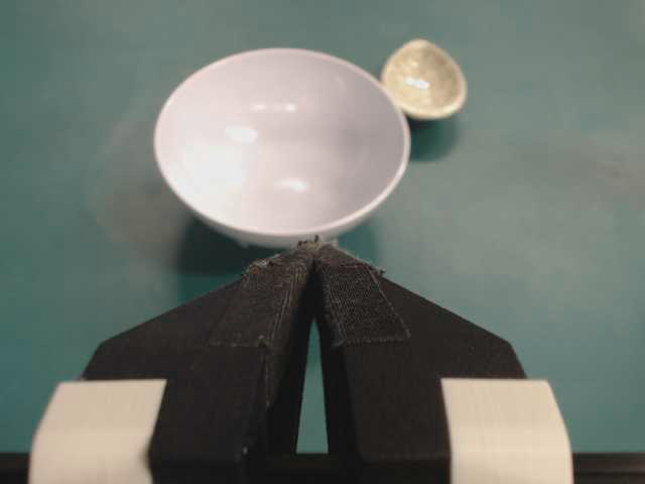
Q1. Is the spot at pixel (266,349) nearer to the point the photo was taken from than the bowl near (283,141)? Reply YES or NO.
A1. YES.

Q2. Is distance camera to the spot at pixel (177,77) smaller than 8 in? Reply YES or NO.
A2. NO.

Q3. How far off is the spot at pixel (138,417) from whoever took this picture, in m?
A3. ~0.058 m.

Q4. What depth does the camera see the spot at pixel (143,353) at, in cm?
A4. ~6.8 cm.

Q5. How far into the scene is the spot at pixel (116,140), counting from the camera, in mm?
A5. ~413 mm.

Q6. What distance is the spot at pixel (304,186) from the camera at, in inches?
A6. ~15.4 in.

